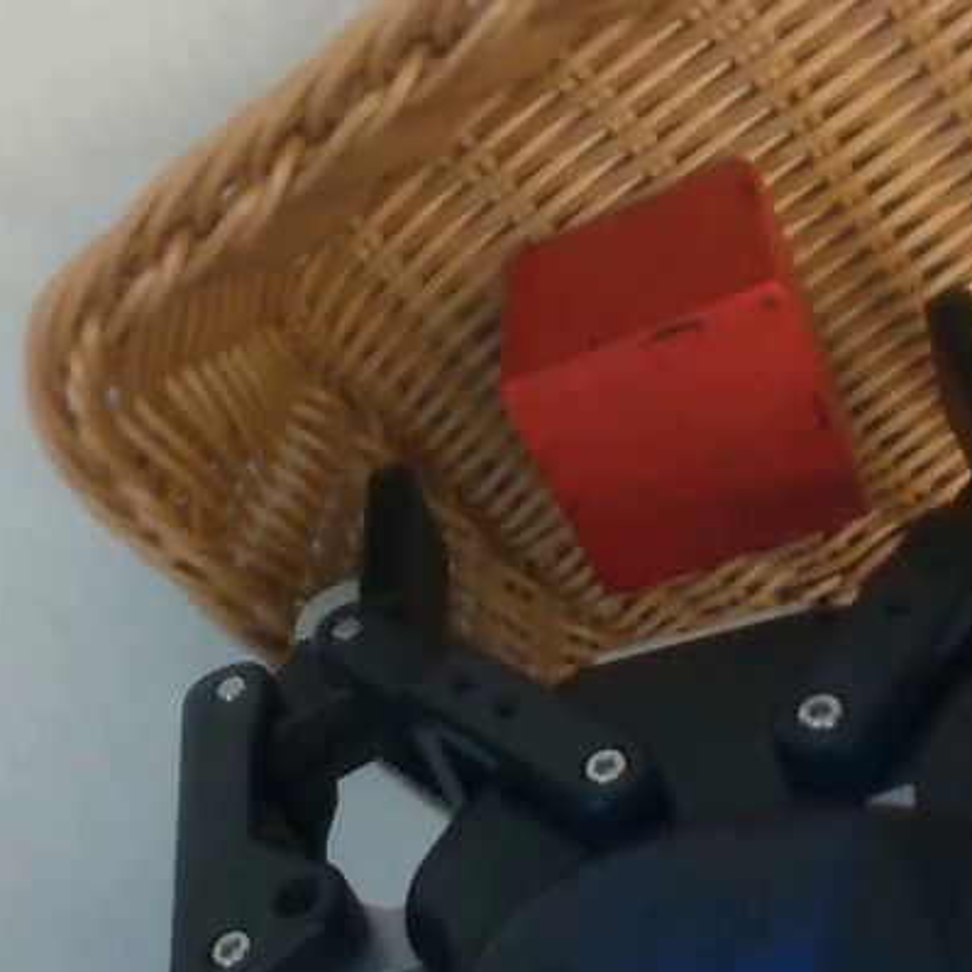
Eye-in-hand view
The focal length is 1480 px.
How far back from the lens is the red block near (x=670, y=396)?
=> It's roughly 23.9 centimetres from the lens.
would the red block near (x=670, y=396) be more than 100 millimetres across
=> No
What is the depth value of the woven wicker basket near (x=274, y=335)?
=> I'd say 29.4 centimetres.
